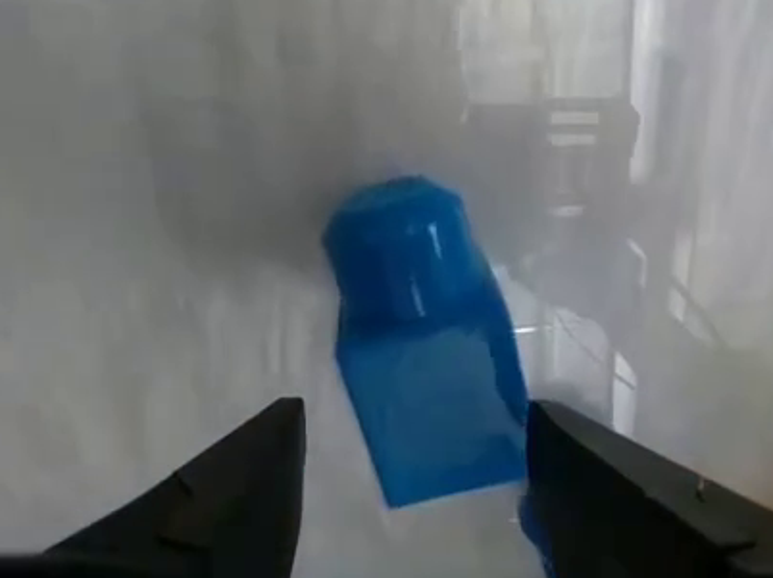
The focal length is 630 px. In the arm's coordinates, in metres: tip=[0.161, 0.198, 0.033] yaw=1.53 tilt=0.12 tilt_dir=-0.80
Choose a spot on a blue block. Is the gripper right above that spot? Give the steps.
Blue block: at (414, 365)
Going straight down, the gripper lands at: (425, 389)
Gap right in the image ≈ -0.002 m
Gap up in the image ≈ 0.005 m
Image right, in the arm's axes = (cos(yaw), sin(yaw)) = (cos(1.53), sin(1.53)) = (0.041, 0.999)
Image up, in the arm's axes = (-sin(yaw), cos(yaw)) = (-0.999, 0.041)
Move = gap right × image right + gap up × image up = -0.002 × (0.041, 0.999) + 0.005 × (-0.999, 0.041) = (-0.005, -0.002) m
Goal = tip + move = (0.161, 0.198) + (-0.005, -0.002) = (0.156, 0.196) m
Distance to move = √((-0.005)² + (-0.002)²) = 0.005 m
Lined up (within 0.02 m)? 0.005 < 0.02, so yes
